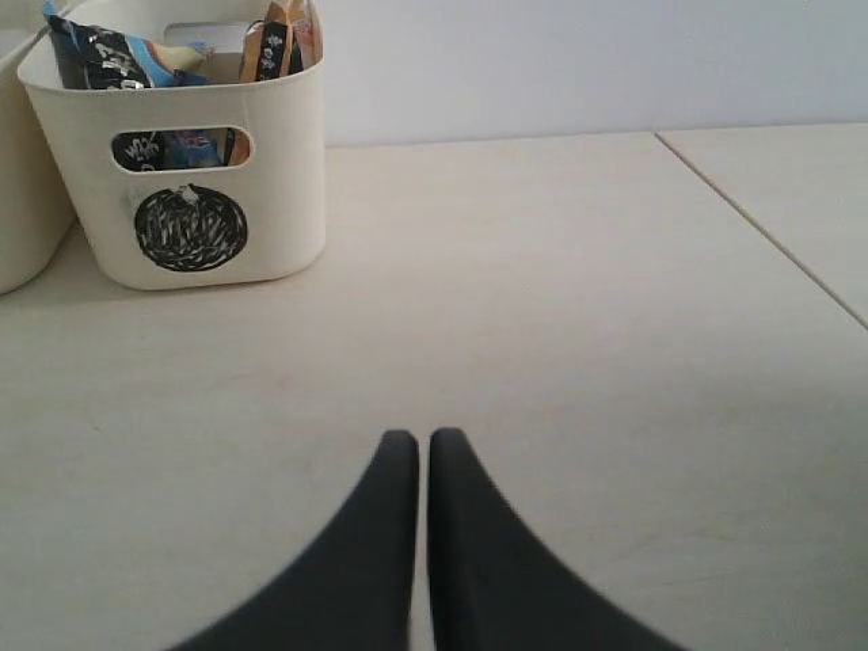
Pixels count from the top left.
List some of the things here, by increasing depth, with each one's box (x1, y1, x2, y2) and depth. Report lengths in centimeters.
white plastic bin: [19, 0, 326, 290]; 43.0 cm
orange and black package: [231, 0, 321, 165]; 43.4 cm
blue snack bag: [167, 130, 224, 170]; 52.5 cm

